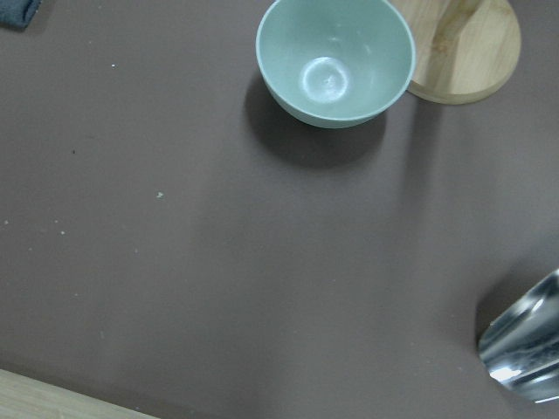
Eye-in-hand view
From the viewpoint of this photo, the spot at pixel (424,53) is 39.3 centimetres away.
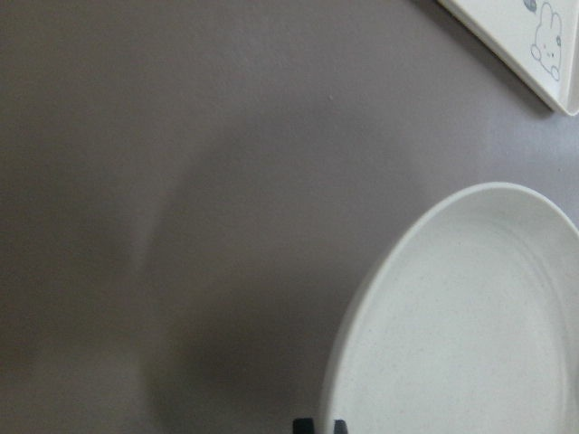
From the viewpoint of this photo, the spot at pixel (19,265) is 14.6 centimetres away.
